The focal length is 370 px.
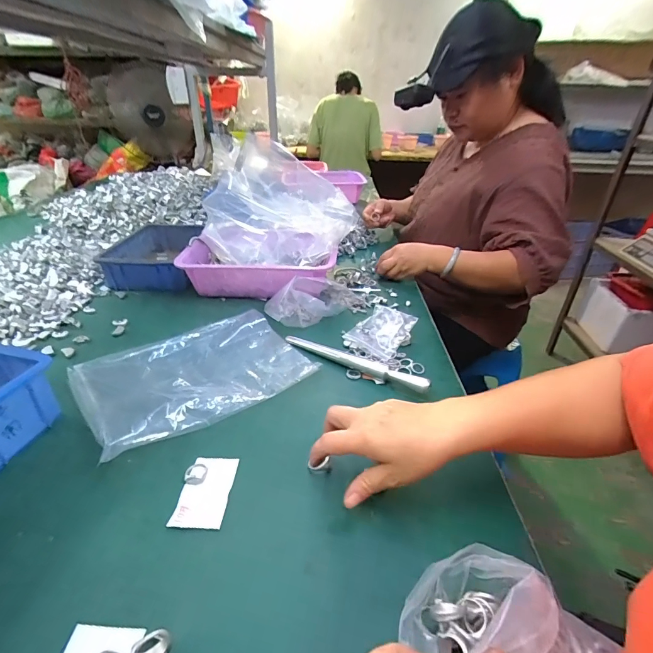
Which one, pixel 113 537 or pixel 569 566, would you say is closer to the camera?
pixel 113 537

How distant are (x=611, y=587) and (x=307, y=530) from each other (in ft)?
3.50

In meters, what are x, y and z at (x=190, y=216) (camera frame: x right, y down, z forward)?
(-0.433, -0.351, 1.161)

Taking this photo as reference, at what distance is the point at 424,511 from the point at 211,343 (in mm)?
401

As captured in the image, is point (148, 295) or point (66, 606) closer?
point (66, 606)

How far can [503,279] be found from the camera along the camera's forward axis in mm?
726

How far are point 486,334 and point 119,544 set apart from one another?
850 mm

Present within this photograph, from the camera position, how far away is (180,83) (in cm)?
159.4

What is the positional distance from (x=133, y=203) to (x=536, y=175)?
107.1 cm

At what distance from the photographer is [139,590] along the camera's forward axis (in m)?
0.30

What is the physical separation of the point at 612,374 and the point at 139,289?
776mm

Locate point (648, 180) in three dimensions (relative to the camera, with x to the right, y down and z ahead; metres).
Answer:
(1.866, -0.846, 2.112)

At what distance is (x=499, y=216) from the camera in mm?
717

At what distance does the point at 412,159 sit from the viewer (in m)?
2.27

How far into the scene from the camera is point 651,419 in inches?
10.33

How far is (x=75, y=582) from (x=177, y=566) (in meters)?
0.08

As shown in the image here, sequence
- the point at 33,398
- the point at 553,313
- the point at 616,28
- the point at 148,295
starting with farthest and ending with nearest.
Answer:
the point at 553,313 > the point at 616,28 > the point at 148,295 > the point at 33,398

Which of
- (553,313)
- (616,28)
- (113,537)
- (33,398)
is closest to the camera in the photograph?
(113,537)

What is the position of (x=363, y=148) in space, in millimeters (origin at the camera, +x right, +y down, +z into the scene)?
(239, -1138, 2329)

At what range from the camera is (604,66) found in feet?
5.48

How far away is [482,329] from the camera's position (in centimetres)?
91.8

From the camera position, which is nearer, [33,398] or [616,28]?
[33,398]

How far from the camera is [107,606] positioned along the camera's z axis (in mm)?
289
